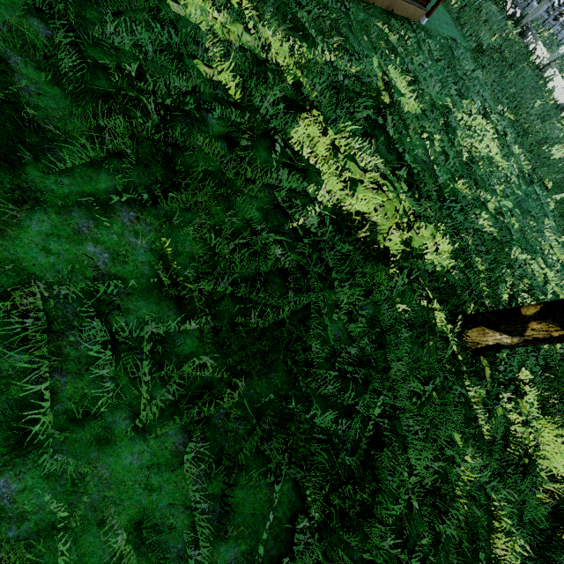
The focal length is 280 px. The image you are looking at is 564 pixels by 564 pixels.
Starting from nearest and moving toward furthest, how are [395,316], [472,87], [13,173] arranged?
[13,173]
[395,316]
[472,87]

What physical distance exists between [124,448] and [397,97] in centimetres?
939

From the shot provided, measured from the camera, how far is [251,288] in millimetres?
3877

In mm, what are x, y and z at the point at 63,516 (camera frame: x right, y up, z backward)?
(-1840, -1973, -2369)

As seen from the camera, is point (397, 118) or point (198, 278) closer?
point (198, 278)

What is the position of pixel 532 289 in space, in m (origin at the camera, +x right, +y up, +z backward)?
(7.43, -0.22, -8.36)

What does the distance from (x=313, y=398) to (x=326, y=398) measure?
0.92 ft

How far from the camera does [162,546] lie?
8.63ft

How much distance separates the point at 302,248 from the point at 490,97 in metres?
13.8

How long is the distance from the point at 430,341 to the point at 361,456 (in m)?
2.63

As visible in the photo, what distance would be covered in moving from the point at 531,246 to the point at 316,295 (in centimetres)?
987

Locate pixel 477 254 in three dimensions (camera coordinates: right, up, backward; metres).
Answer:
(5.12, 0.73, -7.39)

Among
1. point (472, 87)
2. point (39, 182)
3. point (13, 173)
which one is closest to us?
point (13, 173)

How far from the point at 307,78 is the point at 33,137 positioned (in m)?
4.85

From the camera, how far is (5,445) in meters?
2.32

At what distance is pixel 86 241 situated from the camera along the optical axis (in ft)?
10.0

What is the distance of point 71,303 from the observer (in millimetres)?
2824

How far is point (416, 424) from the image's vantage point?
4.64m

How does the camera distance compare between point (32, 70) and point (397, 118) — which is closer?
point (32, 70)

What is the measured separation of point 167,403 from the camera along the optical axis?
2.86 meters

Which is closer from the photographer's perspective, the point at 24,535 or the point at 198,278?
the point at 24,535

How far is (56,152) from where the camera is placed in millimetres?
3158

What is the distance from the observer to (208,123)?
4.33 metres
